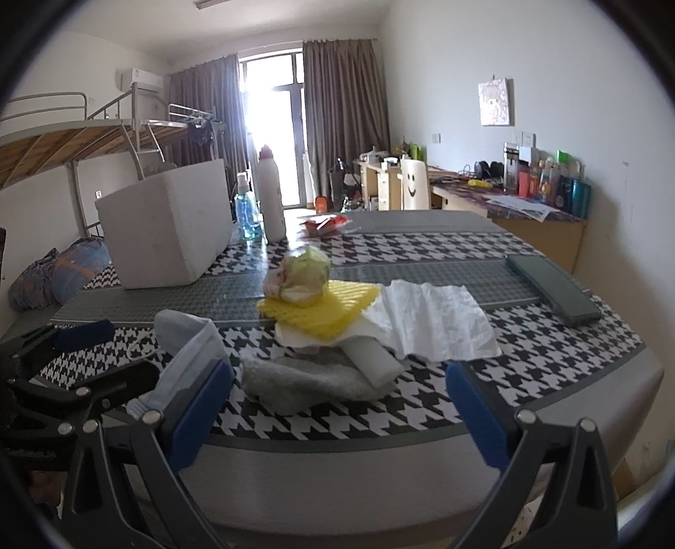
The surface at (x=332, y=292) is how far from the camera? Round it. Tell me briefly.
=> The estimated depth of the surface at (x=332, y=292) from the camera is 22 centimetres.
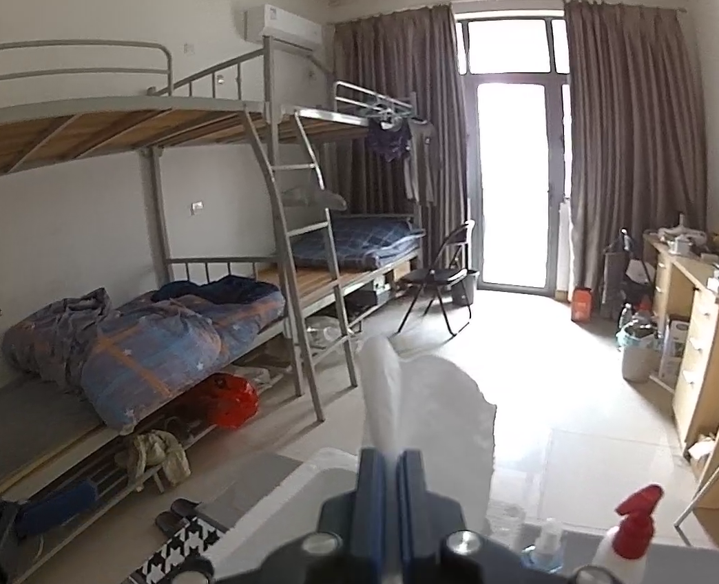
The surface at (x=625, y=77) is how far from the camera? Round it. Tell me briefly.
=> The estimated depth of the surface at (x=625, y=77) from the camera is 265 centimetres.
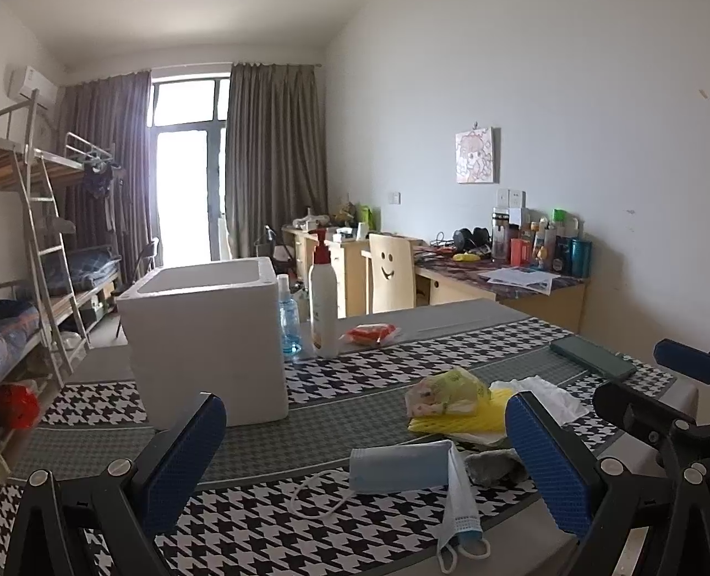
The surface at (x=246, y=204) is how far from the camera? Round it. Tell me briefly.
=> The estimated depth of the surface at (x=246, y=204) from the camera is 365 centimetres.
